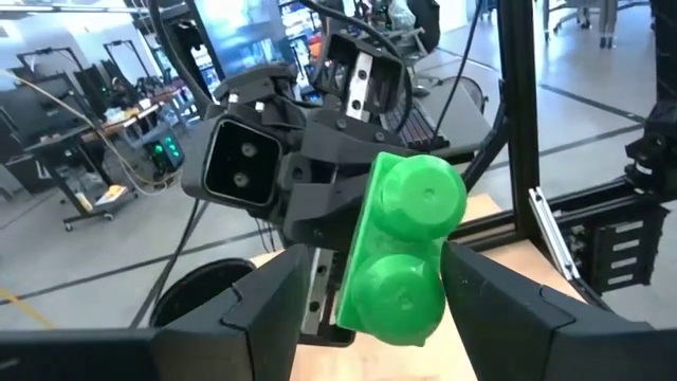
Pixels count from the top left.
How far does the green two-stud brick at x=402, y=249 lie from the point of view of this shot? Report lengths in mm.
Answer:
109
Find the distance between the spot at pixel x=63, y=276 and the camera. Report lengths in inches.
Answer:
112.0
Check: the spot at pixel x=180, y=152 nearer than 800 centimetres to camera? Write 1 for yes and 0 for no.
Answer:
1
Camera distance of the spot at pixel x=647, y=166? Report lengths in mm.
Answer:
589
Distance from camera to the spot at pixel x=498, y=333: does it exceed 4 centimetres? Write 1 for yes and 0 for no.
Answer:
1
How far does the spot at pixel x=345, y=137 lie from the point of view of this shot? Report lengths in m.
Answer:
0.174
